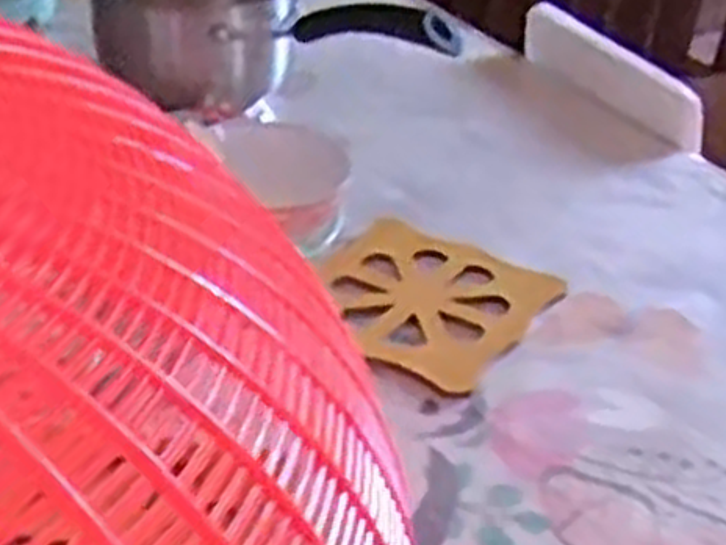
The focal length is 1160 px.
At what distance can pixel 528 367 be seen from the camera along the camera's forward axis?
649 mm

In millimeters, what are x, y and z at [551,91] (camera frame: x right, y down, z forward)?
(162, -155, 998)

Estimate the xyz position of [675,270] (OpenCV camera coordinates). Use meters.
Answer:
(0.206, -0.002, 0.755)

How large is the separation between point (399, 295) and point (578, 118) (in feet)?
1.120

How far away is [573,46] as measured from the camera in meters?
0.995

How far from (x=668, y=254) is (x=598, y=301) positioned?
0.086m

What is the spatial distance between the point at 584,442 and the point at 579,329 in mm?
109

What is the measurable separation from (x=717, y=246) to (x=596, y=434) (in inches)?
9.29

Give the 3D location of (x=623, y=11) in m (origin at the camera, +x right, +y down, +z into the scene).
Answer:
(0.353, -0.351, 1.573)

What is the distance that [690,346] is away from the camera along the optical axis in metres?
0.673

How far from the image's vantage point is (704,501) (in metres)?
0.564

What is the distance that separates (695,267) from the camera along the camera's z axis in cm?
75.9

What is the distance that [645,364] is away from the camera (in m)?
0.657

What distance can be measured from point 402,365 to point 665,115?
379mm

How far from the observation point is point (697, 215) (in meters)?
0.815

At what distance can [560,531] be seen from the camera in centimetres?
54.5

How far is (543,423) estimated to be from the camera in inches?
23.94
